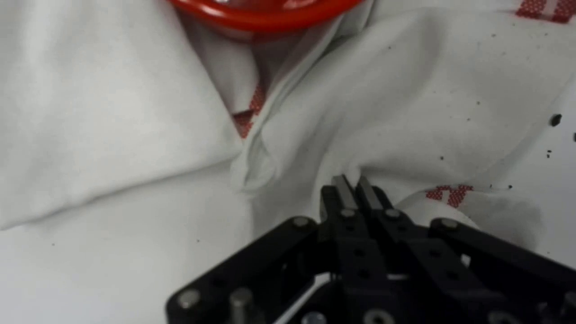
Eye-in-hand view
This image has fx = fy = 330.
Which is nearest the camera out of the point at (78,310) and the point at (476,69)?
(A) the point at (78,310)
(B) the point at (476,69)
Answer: B
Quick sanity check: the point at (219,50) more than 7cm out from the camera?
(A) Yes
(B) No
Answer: A
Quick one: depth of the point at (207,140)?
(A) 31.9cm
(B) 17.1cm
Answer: B
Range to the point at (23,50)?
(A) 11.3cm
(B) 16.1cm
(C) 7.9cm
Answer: B
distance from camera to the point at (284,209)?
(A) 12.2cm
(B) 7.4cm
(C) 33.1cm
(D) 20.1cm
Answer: D
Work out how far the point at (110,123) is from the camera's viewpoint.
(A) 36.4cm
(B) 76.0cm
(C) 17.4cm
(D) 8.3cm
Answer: C
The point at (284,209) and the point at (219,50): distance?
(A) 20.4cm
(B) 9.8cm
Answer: B
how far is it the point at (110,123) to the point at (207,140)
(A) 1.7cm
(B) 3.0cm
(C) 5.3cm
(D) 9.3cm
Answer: C
